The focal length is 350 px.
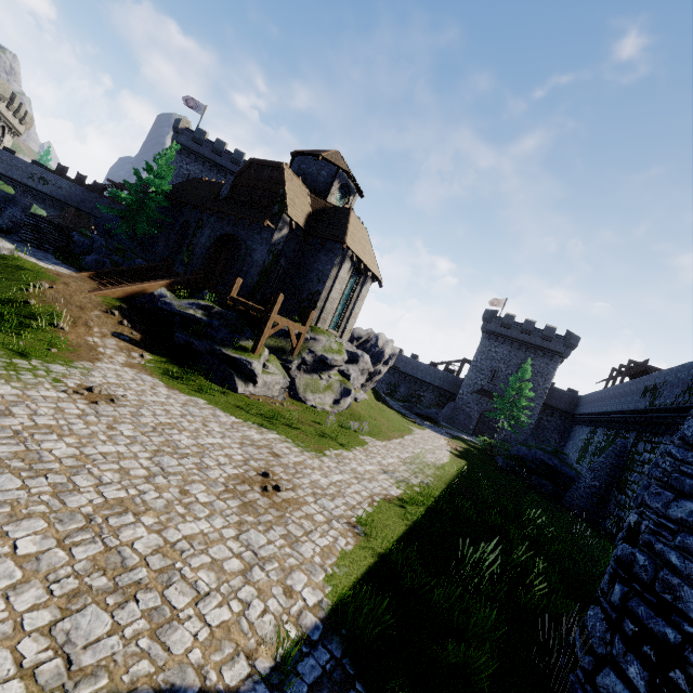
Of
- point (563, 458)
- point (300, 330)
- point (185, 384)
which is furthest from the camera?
point (563, 458)

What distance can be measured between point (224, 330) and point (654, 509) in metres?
16.1

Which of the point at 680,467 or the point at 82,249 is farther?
the point at 82,249

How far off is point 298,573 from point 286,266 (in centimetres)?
1985

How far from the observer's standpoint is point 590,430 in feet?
112

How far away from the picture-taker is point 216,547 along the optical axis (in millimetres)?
5715

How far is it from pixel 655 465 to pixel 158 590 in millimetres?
9300

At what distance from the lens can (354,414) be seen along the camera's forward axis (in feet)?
71.3

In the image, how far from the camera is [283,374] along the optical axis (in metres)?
18.4

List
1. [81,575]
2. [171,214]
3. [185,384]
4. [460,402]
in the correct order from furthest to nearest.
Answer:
[460,402], [171,214], [185,384], [81,575]

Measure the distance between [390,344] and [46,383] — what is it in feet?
77.4

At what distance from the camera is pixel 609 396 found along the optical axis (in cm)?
3023

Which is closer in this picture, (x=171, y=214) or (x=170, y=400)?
(x=170, y=400)

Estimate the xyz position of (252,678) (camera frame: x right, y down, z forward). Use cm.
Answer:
(-112, 397, 414)

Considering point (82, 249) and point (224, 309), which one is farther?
point (82, 249)

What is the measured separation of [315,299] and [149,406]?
45.5 feet

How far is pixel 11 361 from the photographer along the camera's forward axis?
30.3ft

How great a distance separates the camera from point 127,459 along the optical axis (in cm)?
703

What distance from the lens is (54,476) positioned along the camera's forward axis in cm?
570

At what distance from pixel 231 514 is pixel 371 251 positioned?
23.5m

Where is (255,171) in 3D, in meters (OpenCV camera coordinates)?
(-6.04, -11.54, 22.88)

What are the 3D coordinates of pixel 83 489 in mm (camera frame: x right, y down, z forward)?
(-4307, 2353, 5684)

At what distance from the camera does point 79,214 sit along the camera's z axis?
144 feet
